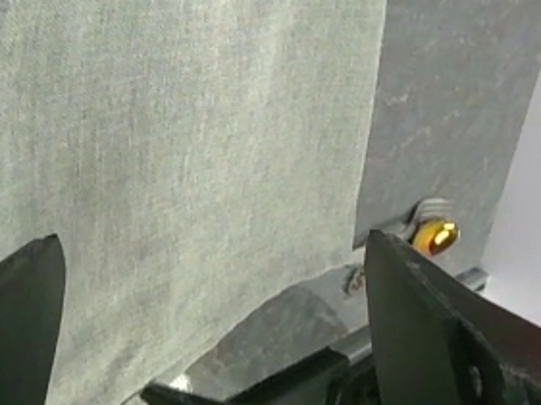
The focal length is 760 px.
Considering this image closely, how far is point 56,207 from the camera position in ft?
0.875

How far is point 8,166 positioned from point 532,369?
0.195m

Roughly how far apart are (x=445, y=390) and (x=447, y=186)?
1.903 ft

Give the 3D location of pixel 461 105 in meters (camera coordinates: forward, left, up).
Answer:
(0.624, -0.155, 0.080)

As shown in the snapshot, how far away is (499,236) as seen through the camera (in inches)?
34.89

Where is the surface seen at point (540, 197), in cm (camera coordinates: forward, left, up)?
(85.7, -29.8, 0.6)

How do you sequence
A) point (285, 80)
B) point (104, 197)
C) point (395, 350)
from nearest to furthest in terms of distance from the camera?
1. point (395, 350)
2. point (104, 197)
3. point (285, 80)

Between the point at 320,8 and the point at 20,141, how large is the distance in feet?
0.615

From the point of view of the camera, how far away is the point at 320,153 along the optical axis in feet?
1.409

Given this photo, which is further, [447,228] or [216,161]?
[447,228]

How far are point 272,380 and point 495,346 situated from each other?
40.4cm

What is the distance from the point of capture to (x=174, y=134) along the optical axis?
310mm

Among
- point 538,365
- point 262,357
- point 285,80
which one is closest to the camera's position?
point 538,365

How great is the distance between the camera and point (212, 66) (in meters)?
0.315

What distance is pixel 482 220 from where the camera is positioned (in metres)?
0.809

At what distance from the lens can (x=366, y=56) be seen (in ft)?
1.443

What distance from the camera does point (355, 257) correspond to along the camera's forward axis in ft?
1.741

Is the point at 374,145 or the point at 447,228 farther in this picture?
the point at 447,228

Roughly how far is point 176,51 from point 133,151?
4.3 centimetres

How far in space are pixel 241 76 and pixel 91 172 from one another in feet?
0.300

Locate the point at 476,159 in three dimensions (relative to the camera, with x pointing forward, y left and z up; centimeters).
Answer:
(71.7, -19.2, 4.1)

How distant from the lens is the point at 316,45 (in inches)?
15.13

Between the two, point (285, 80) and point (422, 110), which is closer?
point (285, 80)
